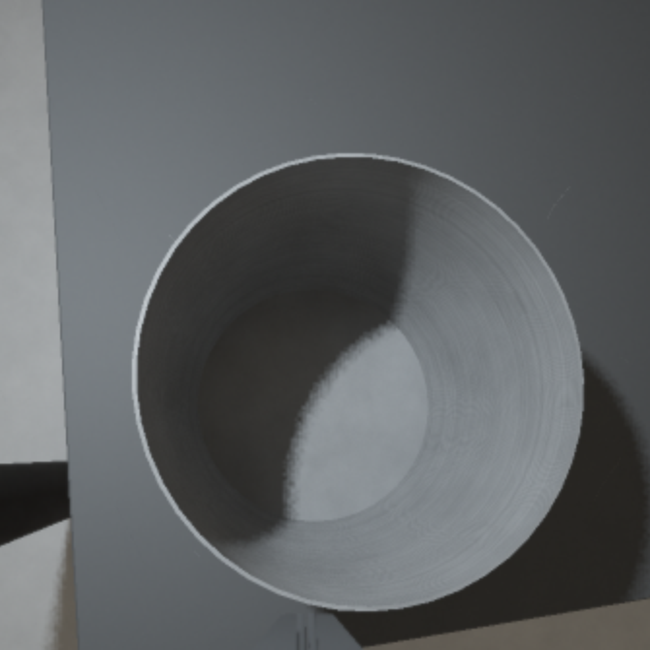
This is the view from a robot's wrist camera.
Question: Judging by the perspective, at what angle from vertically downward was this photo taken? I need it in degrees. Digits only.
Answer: 16

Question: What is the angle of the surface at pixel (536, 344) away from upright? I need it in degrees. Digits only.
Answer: 1

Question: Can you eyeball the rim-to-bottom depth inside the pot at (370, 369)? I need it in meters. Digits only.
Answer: 0.19

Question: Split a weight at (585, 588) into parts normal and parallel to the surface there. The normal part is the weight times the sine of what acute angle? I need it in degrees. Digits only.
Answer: 90

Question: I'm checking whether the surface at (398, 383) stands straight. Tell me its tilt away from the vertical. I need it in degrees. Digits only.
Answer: 90

